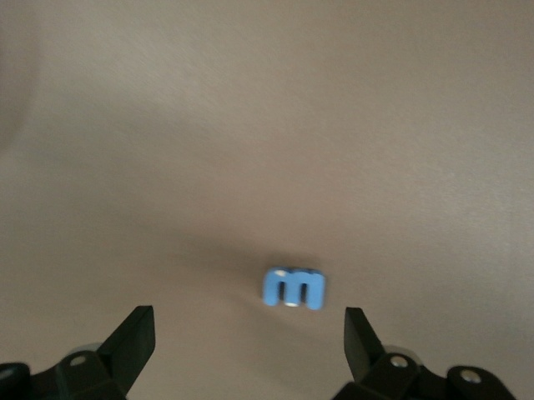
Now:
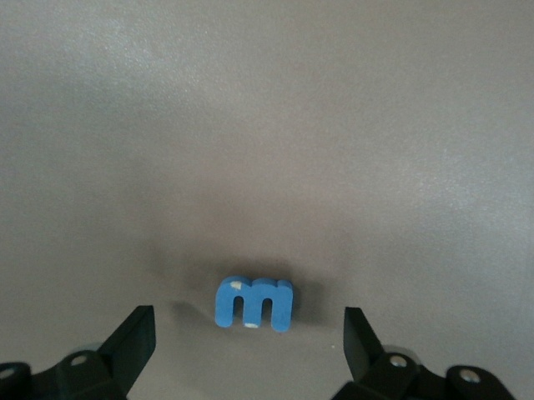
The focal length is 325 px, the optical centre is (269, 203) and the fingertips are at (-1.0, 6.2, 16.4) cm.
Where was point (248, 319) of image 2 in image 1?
[288, 300]
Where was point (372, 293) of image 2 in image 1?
[386, 281]
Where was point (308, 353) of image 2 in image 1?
[336, 328]
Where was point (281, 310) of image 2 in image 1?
[315, 293]
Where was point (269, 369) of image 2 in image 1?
[306, 340]
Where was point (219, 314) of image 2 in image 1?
[267, 295]
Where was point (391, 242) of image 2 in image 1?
[400, 241]
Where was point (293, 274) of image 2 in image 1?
[323, 265]
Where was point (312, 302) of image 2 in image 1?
[339, 287]
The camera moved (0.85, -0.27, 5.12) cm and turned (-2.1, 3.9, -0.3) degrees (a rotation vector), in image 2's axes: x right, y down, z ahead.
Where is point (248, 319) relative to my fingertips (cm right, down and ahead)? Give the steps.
In image 1: (288, 300)
Lens distortion: small
Without the rotation = (288, 300) rotated by (2.1, -3.9, 0.3) degrees = (265, 287)
Shift in y = 287 − 319 = -32 px
Pixels from centre = 287 − 203 = 84 px
Depth = (focal length × move down − pixels from centre × move ahead) ÷ shift = (325 × (-0.27) − 84 × 5.12) ÷ (-32) = (-87.75 − 430.08) ÷ (-32) = -517.83 ÷ (-32) = 16.2 cm
Right of the camera = (x − centre x) × depth ÷ focal length = (248 − 269) × 16.2 ÷ 325 = -1.0 cm
Down from the camera = (y − centre y) × depth ÷ focal length = (319 − 203) × 16.2 ÷ 325 = 5.8 cm
From the fingertips = (right, down, depth) − fingertips = (-1.0, 5.8, 16.2) − (-1.0, 6.2, 16.4) = (0.0, -0.4, -0.2) cm
Between the fingers? yes
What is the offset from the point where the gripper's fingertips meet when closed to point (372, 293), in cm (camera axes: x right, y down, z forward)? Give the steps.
In image 1: (386, 281)
Lens distortion: small
Without the rotation = (386, 281) rotated by (2.1, -3.9, 0.3) degrees = (360, 268)
Shift in y = 268 − 293 = -25 px
Pixels from centre = 268 − 203 = 65 px
Depth = (focal length × move down − pixels from centre × move ahead) ÷ shift = (325 × (-0.27) − 65 × 5.12) ÷ (-25) = (-87.75 − 332.8) ÷ (-25) = -420.55 ÷ (-25) = 16.8 cm
Right of the camera = (x − centre x) × depth ÷ focal length = (372 − 269) × 16.8 ÷ 325 = 5.3 cm
Down from the camera = (y − centre y) × depth ÷ focal length = (293 − 203) × 16.8 ÷ 325 = 4.7 cm
From the fingertips = (right, down, depth) − fingertips = (5.3, 4.7, 16.8) − (-1.0, 6.2, 16.4) = (6.3, -1.5, 0.4) cm
Between the fingers? no
